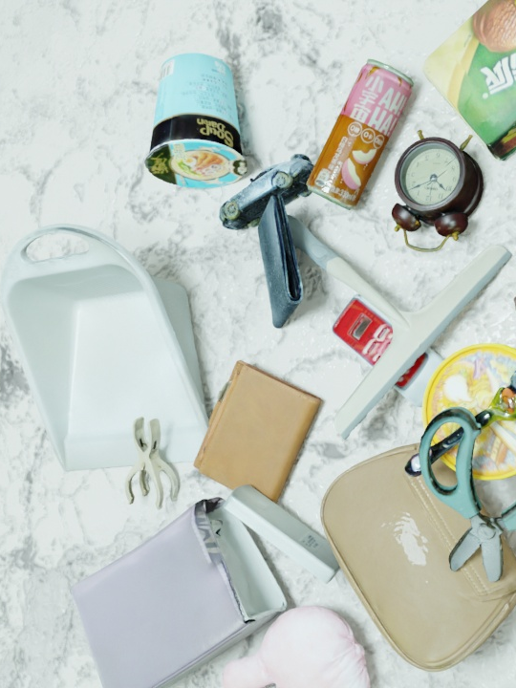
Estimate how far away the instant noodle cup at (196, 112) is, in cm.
96.9
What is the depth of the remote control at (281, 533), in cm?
89.4
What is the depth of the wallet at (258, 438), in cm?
94.1
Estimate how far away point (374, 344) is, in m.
0.891
